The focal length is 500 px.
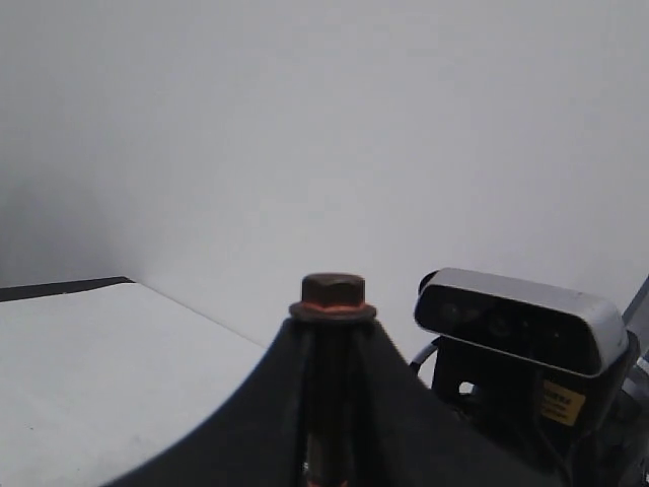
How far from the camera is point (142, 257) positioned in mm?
893

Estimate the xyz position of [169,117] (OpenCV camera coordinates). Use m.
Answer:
(-0.262, -0.176, 0.848)

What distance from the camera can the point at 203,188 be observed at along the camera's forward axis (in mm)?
831

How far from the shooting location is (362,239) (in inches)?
27.96

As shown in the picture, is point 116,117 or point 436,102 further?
point 116,117

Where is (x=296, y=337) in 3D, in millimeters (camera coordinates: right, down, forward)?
(-6, 24, 104)

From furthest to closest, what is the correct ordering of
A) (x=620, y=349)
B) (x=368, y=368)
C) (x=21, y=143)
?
(x=21, y=143) > (x=620, y=349) > (x=368, y=368)

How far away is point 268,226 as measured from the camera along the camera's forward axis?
2.556ft

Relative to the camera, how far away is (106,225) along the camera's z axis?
3.012ft

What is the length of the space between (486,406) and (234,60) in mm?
697

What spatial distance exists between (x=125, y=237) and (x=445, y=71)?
0.62m

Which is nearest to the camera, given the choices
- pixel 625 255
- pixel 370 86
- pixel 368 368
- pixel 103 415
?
pixel 368 368

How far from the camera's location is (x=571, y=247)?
1.935ft

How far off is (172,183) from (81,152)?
21.3 cm

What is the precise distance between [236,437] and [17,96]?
112.1 centimetres

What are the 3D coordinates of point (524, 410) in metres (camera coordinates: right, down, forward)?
(0.079, 0.075, 0.201)

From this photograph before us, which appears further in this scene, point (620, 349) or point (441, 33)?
point (441, 33)

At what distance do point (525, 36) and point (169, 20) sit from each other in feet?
1.84

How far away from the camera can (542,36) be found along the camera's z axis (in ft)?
1.93

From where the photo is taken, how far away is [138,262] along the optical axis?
89.7cm

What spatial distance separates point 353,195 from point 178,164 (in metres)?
0.32

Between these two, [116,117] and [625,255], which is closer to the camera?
[625,255]

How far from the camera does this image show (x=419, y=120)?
65.7cm
